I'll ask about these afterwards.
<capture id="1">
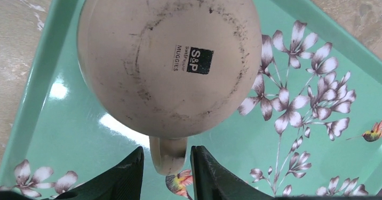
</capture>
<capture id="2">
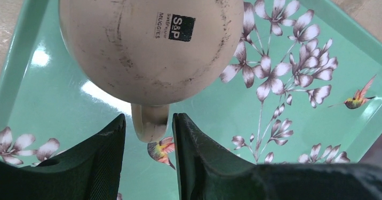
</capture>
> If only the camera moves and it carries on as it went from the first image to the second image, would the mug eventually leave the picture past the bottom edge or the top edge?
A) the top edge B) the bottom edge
A
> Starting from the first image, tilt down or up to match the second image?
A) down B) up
A
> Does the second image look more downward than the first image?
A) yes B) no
A
